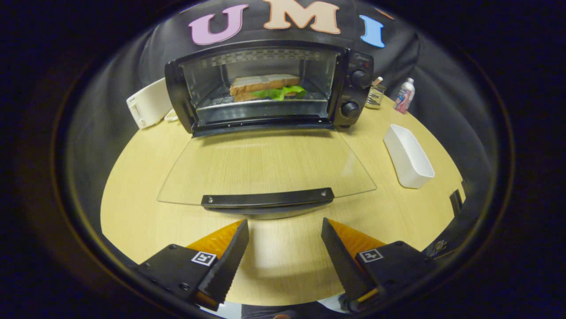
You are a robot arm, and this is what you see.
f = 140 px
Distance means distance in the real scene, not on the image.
* **straight-line distance pixel (346, 130) to pixel (304, 219):** 23.8 cm
* **pixel (376, 109) distance to camera:** 40.7 cm
* **pixel (207, 192) camera depth:** 17.6 cm
